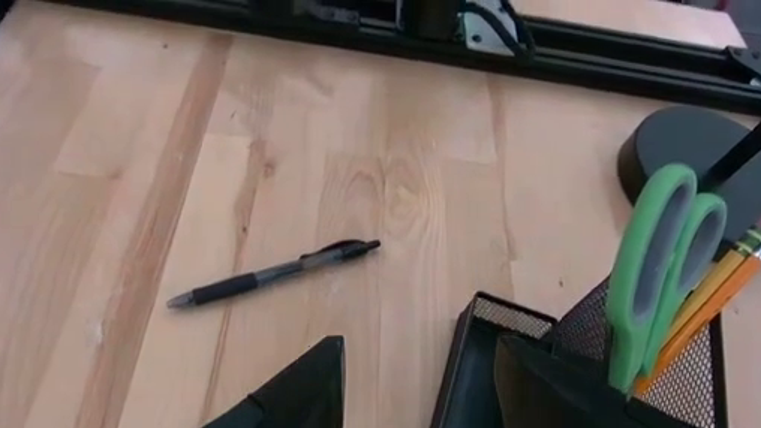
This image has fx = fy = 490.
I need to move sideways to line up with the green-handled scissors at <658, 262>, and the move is 10.7 cm to the right.
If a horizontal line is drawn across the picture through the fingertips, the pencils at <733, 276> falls above it.
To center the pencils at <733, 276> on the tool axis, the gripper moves 15.5 cm to the right and 2.4 cm down.
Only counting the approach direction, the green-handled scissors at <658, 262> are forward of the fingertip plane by 9.1 cm.
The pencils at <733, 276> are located 19.1 cm from the end effector's fingertips.
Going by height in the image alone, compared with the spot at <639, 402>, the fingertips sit higher.
